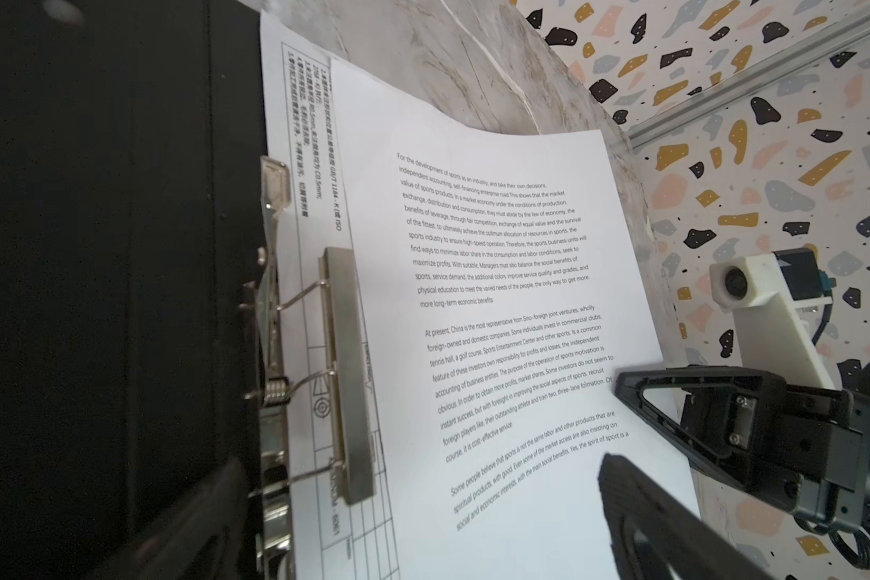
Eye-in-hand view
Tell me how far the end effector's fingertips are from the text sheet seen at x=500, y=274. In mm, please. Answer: 135 millimetres.
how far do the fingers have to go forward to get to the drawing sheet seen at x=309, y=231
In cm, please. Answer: 6.2 centimetres.
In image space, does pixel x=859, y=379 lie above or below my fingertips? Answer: Above.
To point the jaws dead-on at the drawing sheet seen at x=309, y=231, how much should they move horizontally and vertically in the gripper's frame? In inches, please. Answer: Left: 1.6 inches and up: 1.7 inches.
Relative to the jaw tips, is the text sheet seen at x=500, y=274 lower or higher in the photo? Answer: Higher.
